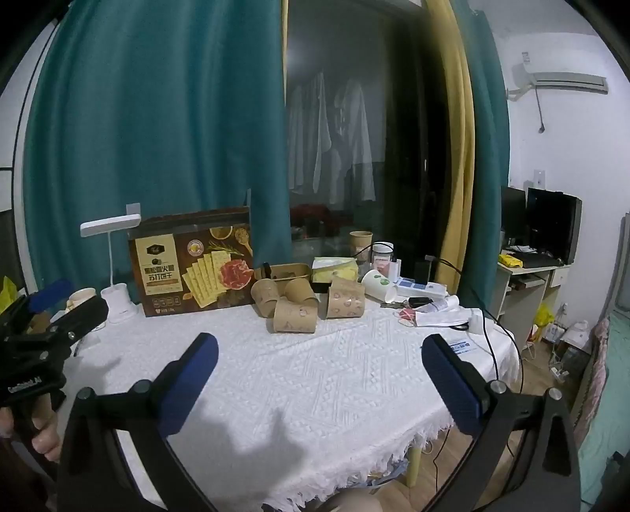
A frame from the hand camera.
<question>I need the width of the brown paper cup located at x=291, y=317. Tell me briefly.</question>
<answer>Probably around 5.9 cm.</answer>
<question>Find the depth of the brown cracker box. Tell me briefly.</question>
<answer>Maybe 54.0 cm.</answer>
<question>Check the length of the brown paper cup located at x=291, y=317. Tell me briefly.</question>
<answer>About 8.6 cm, I think.</answer>
